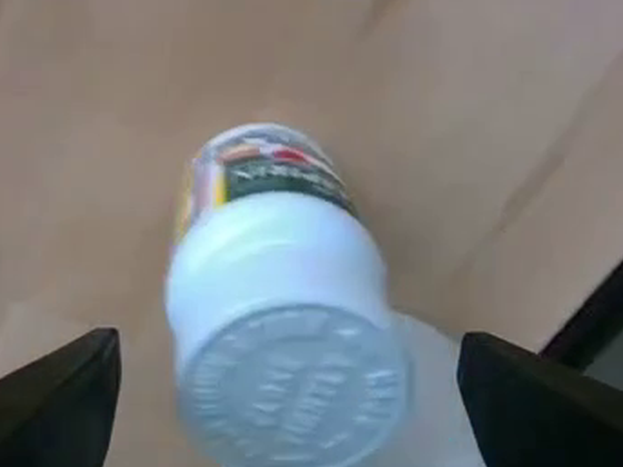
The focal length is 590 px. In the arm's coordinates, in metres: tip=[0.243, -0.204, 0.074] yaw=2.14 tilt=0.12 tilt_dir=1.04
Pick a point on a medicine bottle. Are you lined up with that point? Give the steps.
Medicine bottle: pixel (282, 297)
Where the gripper would land: (295, 324)
Gap right in the image ≈ -0.003 m
Gap up in the image ≈ 0.006 m
Image right, in the arm's axes = (cos(yaw), sin(yaw)) = (cos(2.14), sin(2.14)) = (-0.539, 0.842)
Image up, in the arm's axes = (-sin(yaw), cos(yaw)) = (-0.842, -0.539)
Move = gap right · image right + gap up · image up = -0.003 · (-0.539, 0.842) + 0.006 · (-0.842, -0.539) = (-0.003, -0.006) m
New position = tip + move = (0.243, -0.204) + (-0.003, -0.006) = (0.240, -0.210) m
Length of the move = √((-0.003)² + (-0.006)²) = 0.007 m
Lined up (within 0.02 m)? 0.007 < 0.02, so yes
